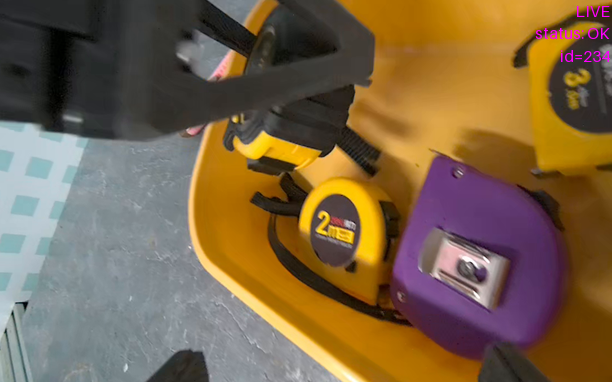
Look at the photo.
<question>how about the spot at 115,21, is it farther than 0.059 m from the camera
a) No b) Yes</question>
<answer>b</answer>
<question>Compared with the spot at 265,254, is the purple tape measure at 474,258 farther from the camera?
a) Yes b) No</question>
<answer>b</answer>
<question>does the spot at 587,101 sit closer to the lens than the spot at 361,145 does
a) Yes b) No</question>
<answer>a</answer>
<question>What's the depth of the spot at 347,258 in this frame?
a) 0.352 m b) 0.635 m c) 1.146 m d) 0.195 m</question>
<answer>d</answer>
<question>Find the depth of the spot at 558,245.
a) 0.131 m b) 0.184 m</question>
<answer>a</answer>
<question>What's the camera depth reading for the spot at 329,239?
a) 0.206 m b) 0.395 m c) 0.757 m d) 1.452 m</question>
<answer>a</answer>
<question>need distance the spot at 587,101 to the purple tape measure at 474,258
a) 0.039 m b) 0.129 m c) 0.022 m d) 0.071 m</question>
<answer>d</answer>
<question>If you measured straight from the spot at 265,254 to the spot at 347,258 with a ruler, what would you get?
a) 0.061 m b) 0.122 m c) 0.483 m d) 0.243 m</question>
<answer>a</answer>
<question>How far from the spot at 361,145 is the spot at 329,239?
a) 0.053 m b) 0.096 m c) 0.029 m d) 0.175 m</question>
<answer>a</answer>
